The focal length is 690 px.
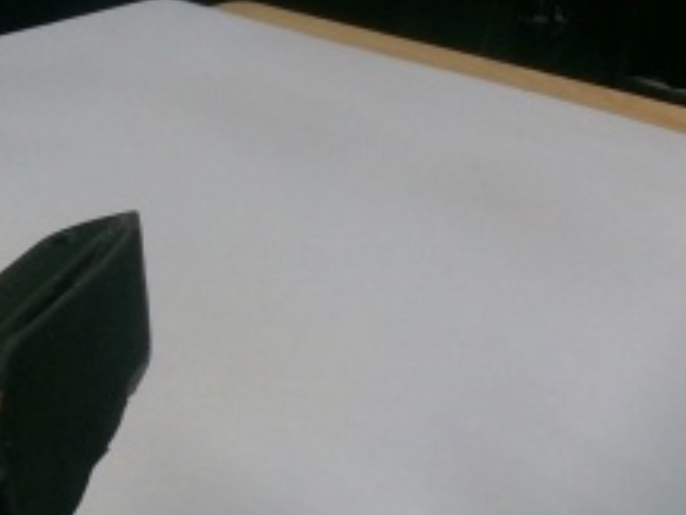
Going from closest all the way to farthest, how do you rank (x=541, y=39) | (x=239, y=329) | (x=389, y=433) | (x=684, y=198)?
1. (x=389, y=433)
2. (x=239, y=329)
3. (x=684, y=198)
4. (x=541, y=39)

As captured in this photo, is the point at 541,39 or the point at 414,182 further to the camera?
the point at 541,39

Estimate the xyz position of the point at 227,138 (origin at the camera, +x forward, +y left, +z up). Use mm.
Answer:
(406, 68, 71)

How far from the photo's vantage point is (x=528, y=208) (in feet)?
1.107

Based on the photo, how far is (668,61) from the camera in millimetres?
1771

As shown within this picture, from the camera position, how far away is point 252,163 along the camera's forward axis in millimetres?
379

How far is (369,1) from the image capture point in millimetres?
1689

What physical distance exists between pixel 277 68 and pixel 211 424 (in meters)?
0.338

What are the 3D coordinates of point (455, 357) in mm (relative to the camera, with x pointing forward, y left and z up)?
(252, -41, -36)

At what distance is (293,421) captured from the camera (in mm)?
230

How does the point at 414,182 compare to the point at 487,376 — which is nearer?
the point at 487,376

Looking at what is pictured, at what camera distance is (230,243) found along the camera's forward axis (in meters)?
0.315

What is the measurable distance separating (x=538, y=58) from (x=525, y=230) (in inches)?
67.12

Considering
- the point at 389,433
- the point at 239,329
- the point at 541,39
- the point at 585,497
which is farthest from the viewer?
the point at 541,39

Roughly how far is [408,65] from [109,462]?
38.2 centimetres

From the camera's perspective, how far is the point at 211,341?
0.262 metres

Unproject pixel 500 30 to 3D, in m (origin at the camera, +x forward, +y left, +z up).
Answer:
(1.629, -0.384, 0.553)

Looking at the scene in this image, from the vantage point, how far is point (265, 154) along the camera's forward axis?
38.9cm

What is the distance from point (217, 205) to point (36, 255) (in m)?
0.264

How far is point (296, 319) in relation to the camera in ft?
0.892

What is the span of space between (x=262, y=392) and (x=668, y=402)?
137 millimetres

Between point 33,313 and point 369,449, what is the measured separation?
0.163m

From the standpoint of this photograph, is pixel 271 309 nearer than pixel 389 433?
No
